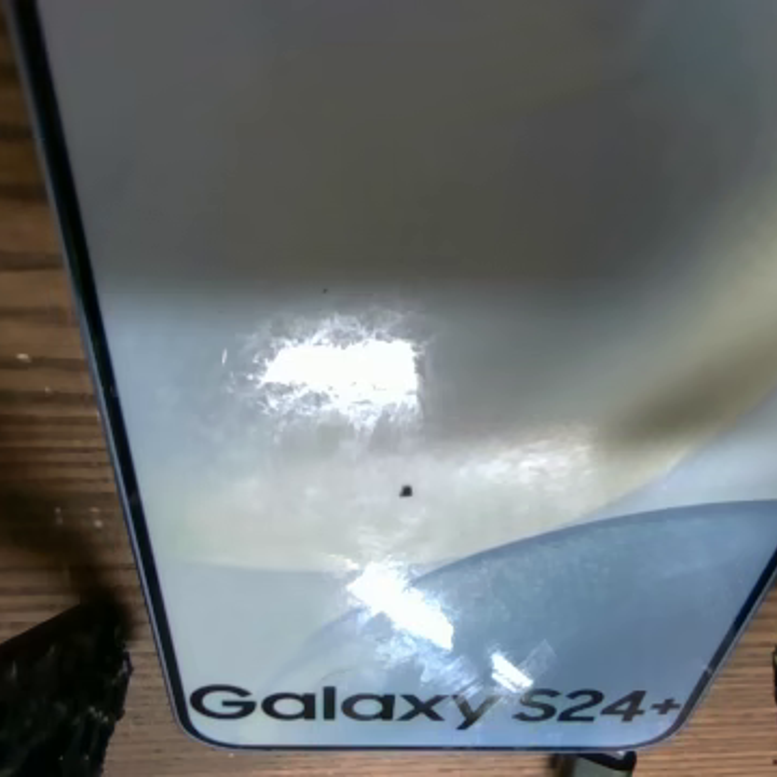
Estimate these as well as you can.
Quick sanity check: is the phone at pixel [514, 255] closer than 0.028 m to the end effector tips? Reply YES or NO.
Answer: NO.
